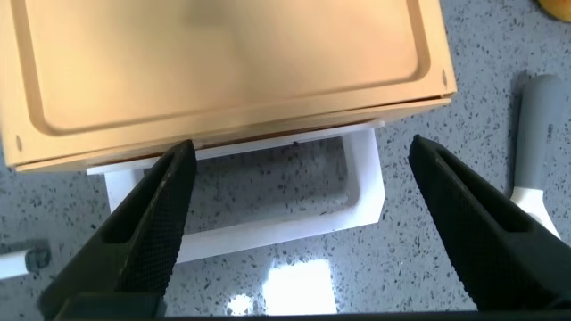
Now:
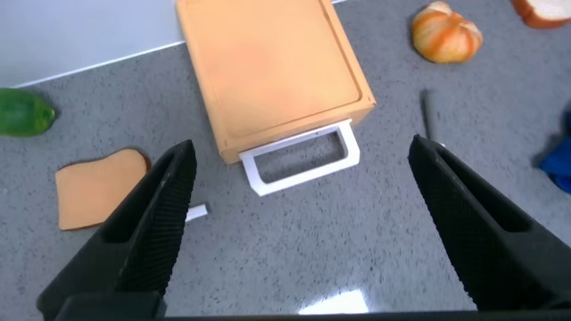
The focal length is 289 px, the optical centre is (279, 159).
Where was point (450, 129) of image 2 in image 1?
[555, 158]
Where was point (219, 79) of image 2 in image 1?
out of view
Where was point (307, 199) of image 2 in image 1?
[258, 263]
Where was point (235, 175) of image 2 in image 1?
hidden
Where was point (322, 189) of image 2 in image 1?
[291, 246]
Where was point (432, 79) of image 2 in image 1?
[544, 53]
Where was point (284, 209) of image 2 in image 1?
[207, 279]
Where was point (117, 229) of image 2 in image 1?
on the gripper
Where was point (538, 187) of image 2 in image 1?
out of view
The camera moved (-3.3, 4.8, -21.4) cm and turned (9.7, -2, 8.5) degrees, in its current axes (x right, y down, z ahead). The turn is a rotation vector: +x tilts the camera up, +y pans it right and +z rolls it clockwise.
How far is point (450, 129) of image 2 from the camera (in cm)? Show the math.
Same point in image 1: (555, 158)
Lens distortion: small
With the camera's turn undone = (555, 158) rotated by (-9.7, 2, -8.5) degrees = (576, 165)
Shift in x = 576 - 450 = 126 px
Pixels from centre = 576 - 279 = 297 px
Depth = (focal length · move right - pixels from centre · move ahead) / shift = (289 · (-3.3) - 297 · (-21.4)) / 126 = (-953.7 - (-6355.8)) / 126 = 5402.1 / 126 = 42.9 cm
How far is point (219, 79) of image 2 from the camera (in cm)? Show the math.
Same point in image 1: out of view, so can't triangulate
Depth ≈ 34.8 cm
